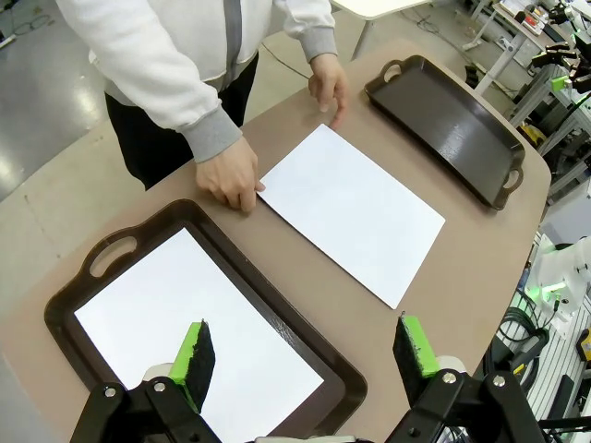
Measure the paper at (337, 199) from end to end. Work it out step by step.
Actual size ≈ 29.6 cm
Endpoints: (285, 157), (420, 265)
Size in pixels = √((420 - 285)² + (265 - 157)²) = 173 px
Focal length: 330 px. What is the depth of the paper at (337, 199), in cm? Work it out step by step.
Depth = focal length · actual size / size in pixels = 330 · 29.6 / 173 = 56.5 cm
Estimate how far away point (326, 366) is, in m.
0.44
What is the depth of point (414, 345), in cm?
11.9
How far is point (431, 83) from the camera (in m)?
0.76
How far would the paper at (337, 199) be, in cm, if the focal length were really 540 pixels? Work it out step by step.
Depth = focal length · actual size / size in pixels = 540 · 29.6 / 173 = 92.4 cm
